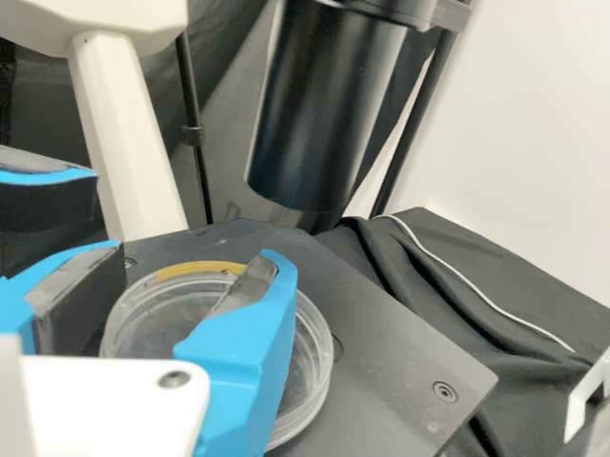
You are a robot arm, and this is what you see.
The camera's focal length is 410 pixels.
**The surface at (94, 26) is how far from the surface at (110, 142), in centimetres? Tell me briefly.**
approx 9.0 cm

**Depth estimate for the surface at (161, 43), please. Measure in centimetres. Tell me briefly.**
Estimated at 36.5 cm.

**distance from camera to the surface at (107, 85), in centimetres? Tell me briefly.**
Maybe 29.9 cm.

**What's the distance to the surface at (94, 26) from the camera position, in centimetres? Tell me briefly.**
I'd estimate 30.4 cm.

**Based on this photo, what's the distance between the surface at (161, 43) and the surface at (107, 85), in centimetres? Tell me briefly.**
Straight line: 8.9 cm.

